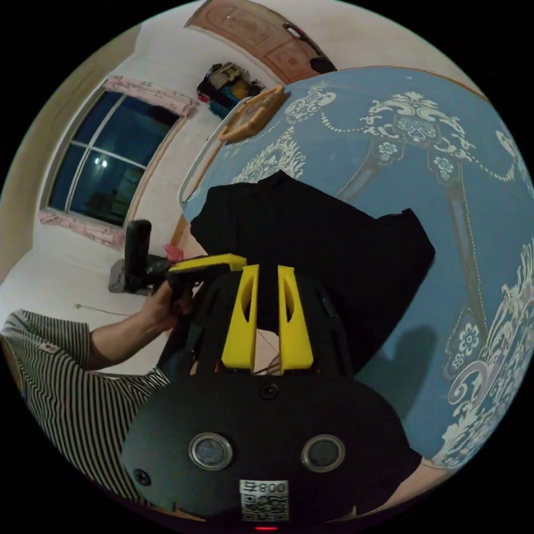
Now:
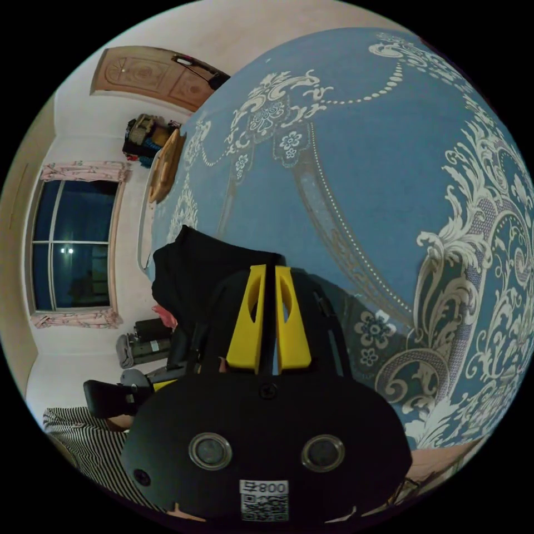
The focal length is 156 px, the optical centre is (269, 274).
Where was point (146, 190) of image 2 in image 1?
[219, 128]
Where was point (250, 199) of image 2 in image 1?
[397, 185]
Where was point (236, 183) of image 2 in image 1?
[380, 163]
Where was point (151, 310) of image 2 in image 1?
[161, 246]
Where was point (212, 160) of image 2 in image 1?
[340, 127]
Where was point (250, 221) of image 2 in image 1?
[394, 204]
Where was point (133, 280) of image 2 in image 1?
[156, 213]
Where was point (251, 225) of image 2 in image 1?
[394, 207]
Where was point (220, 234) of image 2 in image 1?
[342, 197]
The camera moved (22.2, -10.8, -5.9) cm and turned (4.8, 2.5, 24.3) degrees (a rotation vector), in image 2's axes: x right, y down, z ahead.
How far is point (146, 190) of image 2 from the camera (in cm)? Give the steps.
Match in image 1: (219, 128)
Lens distortion: too large to triangulate
Estimated depth ~ 108.6 cm
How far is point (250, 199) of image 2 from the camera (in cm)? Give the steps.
Match in image 1: (397, 185)
Lens distortion: too large to triangulate
Estimated depth ~ 34.2 cm
